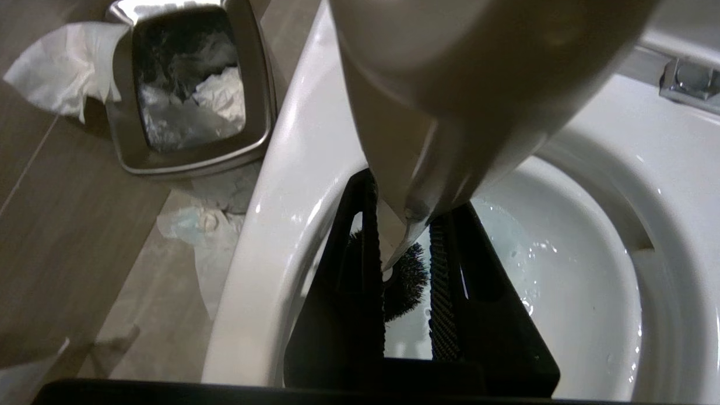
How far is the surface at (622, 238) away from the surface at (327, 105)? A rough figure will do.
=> ~27 cm
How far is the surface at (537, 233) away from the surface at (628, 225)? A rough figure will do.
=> ~9 cm
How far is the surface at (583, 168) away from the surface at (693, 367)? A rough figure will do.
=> ~16 cm
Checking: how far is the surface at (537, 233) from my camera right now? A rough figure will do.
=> ~38 cm
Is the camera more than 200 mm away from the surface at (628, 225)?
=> Yes
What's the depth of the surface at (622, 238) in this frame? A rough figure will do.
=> ~31 cm
